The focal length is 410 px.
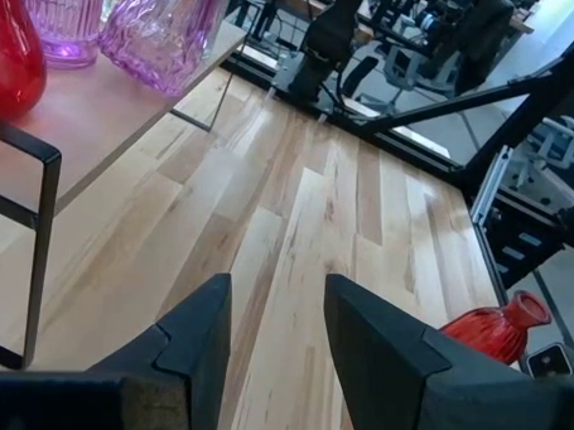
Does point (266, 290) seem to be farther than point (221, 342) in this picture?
Yes

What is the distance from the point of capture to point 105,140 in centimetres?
23.5

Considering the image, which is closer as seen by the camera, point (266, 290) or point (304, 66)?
point (266, 290)

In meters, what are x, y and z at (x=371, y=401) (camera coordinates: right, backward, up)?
(0.016, -0.078, -0.035)

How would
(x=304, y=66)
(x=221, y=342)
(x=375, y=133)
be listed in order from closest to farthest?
(x=221, y=342), (x=304, y=66), (x=375, y=133)

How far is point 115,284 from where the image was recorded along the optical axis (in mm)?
334

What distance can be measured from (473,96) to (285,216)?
1.454ft

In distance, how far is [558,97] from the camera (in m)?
0.716

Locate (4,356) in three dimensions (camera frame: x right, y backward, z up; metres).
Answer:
(-0.189, -0.253, -0.095)

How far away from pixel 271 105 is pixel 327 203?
256mm

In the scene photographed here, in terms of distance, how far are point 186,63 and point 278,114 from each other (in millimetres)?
452

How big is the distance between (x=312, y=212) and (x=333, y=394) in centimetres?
24.9

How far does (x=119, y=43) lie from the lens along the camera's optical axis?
0.251m

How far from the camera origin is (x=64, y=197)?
0.195m

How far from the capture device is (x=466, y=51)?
9.239 ft

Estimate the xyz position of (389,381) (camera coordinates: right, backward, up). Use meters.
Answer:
(0.017, -0.071, -0.029)

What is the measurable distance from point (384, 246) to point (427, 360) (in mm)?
511

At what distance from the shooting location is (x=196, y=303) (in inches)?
3.28

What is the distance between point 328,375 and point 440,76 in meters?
3.044

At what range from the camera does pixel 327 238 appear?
0.520m

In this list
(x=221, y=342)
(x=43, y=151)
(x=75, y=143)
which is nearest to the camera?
(x=221, y=342)

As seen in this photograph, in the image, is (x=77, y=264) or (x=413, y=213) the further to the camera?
(x=413, y=213)

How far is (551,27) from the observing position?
3.930 metres
